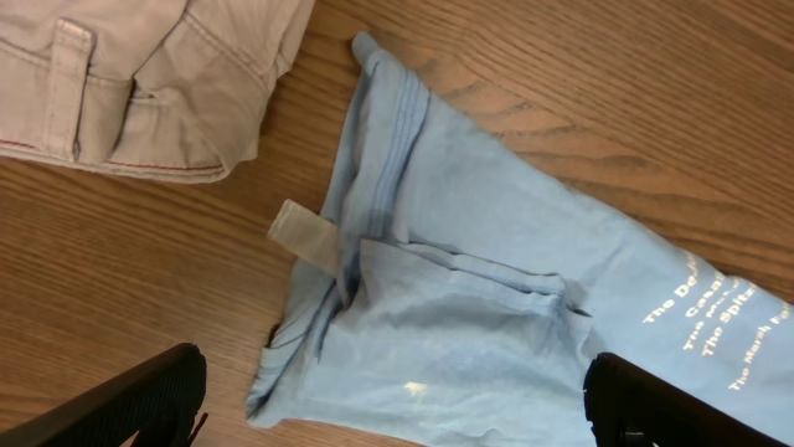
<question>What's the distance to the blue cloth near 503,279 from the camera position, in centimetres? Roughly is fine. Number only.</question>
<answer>25</answer>
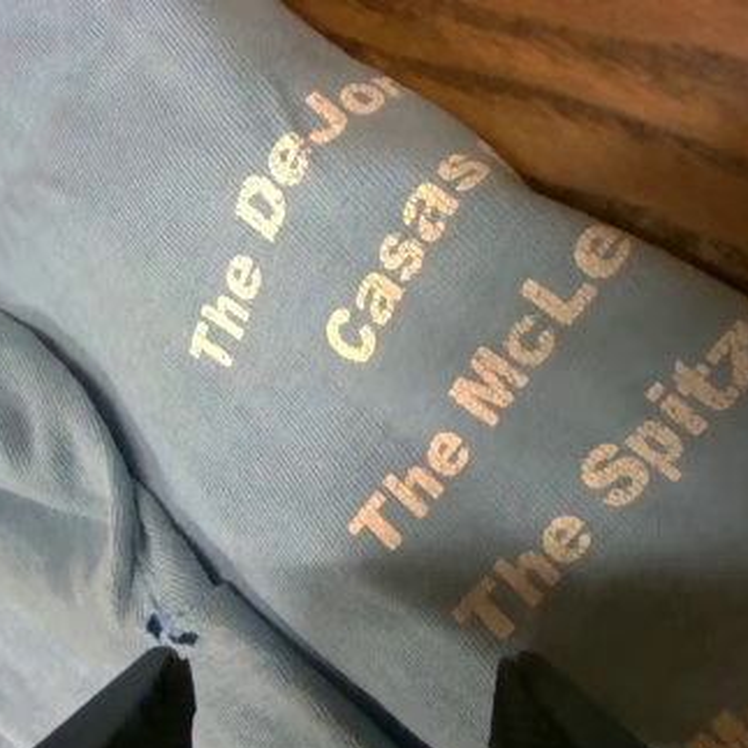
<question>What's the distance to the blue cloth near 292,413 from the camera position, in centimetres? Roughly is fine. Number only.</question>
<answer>12</answer>
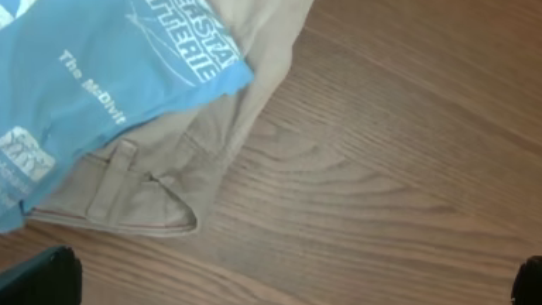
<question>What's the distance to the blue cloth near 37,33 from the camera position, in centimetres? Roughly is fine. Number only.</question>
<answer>26</answer>
